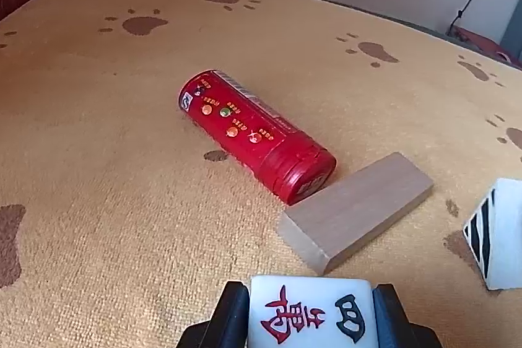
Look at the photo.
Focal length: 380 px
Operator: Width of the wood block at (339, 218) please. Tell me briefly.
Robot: Probably around 1.2 inches.
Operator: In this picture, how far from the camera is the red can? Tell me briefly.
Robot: Estimated at 6.6 inches.
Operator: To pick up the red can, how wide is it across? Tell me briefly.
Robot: Just about 1.2 inches.
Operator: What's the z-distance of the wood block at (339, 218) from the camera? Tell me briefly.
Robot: Maybe 6.5 inches.
